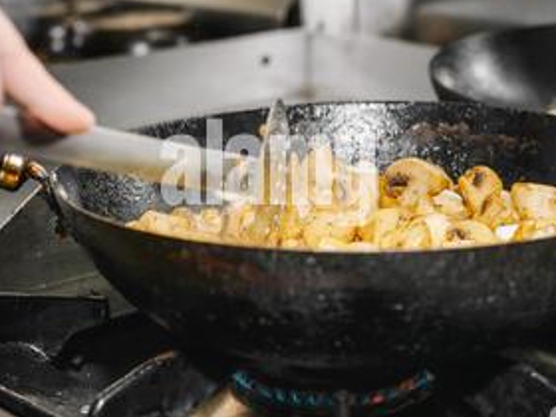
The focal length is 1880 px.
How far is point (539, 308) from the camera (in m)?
0.935
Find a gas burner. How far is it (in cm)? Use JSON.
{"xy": [330, 400], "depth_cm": 101.0}
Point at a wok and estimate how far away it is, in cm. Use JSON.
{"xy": [378, 288], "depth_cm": 90.5}
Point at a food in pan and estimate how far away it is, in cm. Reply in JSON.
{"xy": [378, 211], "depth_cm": 108.2}
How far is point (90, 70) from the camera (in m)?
1.684
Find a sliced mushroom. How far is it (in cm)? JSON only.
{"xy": [416, 177], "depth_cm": 112.6}
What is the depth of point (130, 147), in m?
0.925
